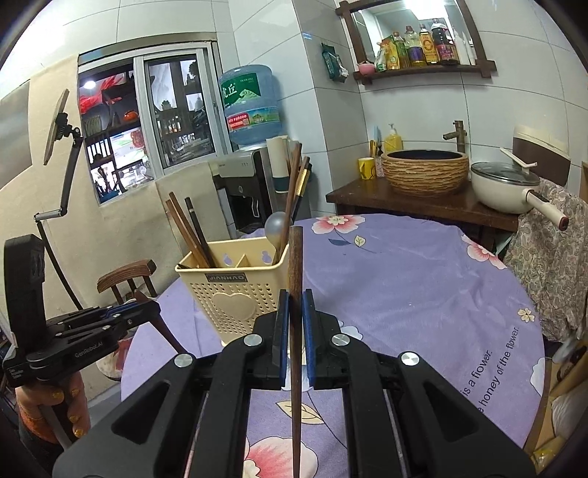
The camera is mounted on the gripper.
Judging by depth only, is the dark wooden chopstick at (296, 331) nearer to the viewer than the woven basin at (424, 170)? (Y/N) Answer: Y
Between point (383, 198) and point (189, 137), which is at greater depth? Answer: Point (189, 137), I'd say.
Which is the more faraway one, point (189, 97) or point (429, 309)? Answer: That would be point (189, 97).
